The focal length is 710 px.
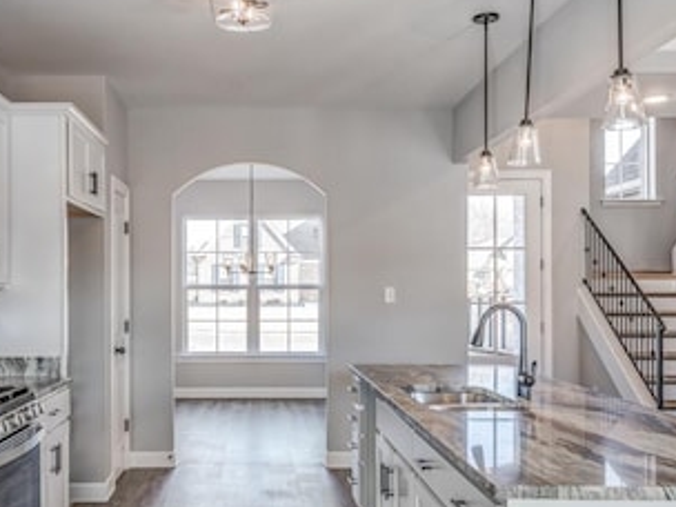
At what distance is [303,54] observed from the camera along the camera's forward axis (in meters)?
4.31

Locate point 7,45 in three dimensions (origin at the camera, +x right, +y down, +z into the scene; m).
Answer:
(-1.90, -1.19, 3.98)

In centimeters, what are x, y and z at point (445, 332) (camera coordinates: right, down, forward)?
(83, 63, 574)

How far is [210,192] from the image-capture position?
884 cm

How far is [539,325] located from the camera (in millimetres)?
7188

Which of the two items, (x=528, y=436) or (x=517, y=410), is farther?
(x=517, y=410)

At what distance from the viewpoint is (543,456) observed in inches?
79.7

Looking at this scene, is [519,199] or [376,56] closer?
[376,56]

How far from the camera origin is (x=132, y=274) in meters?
5.34

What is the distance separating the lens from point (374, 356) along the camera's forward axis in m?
5.66

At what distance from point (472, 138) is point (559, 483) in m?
3.84

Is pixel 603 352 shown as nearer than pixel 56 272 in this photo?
No

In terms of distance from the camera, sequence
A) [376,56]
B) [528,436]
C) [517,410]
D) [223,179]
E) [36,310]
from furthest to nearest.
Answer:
[223,179], [376,56], [36,310], [517,410], [528,436]

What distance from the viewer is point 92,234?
15.0ft

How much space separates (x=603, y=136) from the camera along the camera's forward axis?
324 inches

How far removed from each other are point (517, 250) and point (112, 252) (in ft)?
13.7

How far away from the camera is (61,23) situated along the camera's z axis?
3.67m

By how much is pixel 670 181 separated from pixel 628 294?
1.77 metres

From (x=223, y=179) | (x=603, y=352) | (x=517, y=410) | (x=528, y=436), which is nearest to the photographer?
(x=528, y=436)

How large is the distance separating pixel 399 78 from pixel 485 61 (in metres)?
0.73

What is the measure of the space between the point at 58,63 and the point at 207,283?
4.82 meters

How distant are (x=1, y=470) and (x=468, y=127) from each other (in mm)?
4023

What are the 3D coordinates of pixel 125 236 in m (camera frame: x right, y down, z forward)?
(-1.58, -0.12, 5.18)
